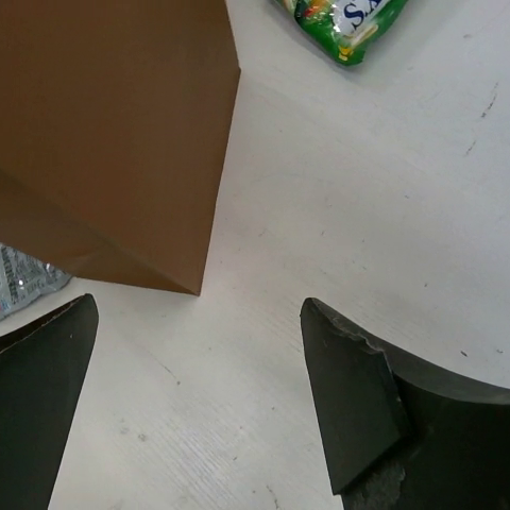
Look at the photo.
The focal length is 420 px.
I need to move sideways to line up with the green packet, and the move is 11 centimetres to the right.
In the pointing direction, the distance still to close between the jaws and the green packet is 28 centimetres.
